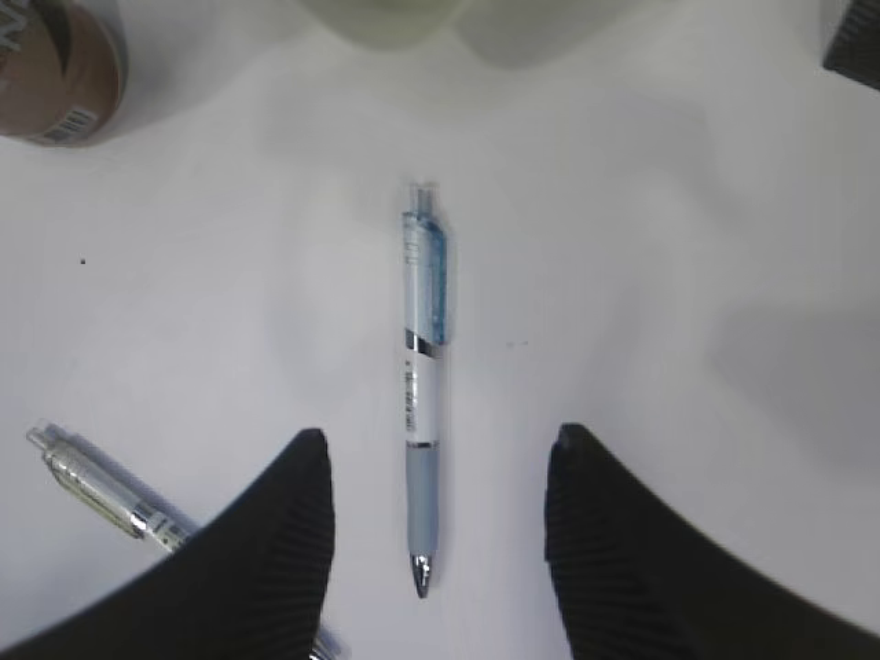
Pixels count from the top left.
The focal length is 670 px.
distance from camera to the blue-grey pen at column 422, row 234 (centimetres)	24.8
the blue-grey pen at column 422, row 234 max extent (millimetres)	151
